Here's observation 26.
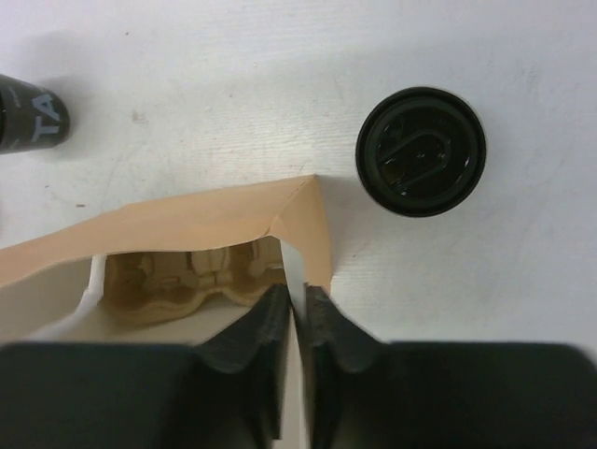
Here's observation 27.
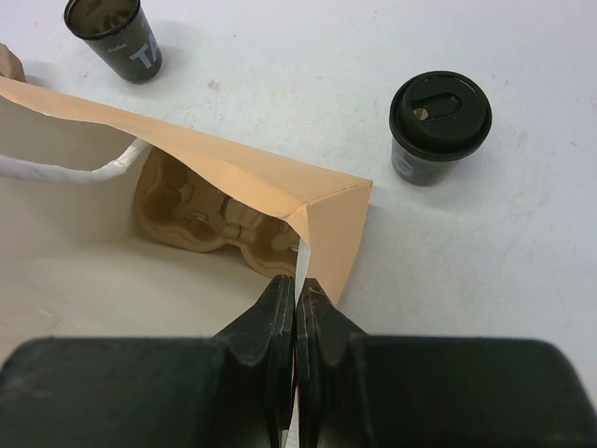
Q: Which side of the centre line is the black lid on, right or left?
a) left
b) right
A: b)
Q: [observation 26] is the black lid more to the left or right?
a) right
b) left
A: a)
